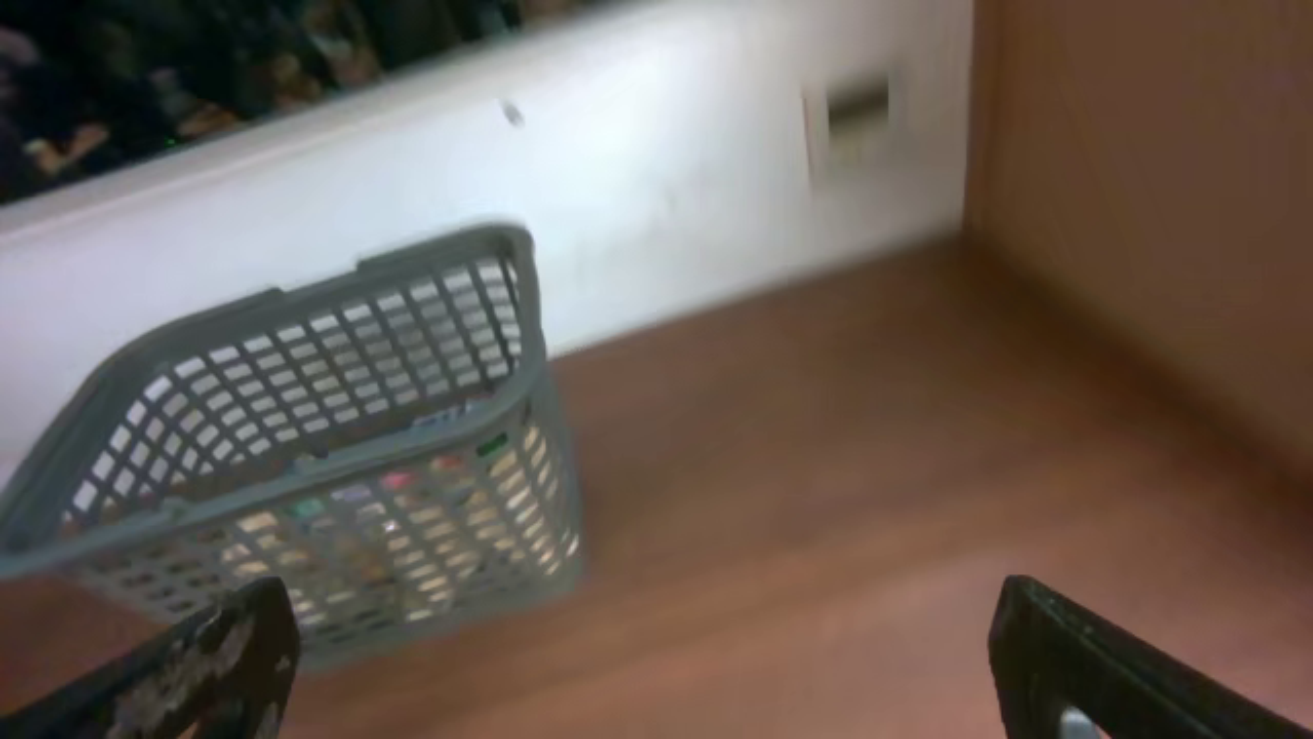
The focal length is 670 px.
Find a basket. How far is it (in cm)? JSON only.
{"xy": [312, 440], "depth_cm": 76.4}
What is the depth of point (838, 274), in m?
0.945
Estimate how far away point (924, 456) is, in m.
0.677
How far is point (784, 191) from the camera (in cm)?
87.8
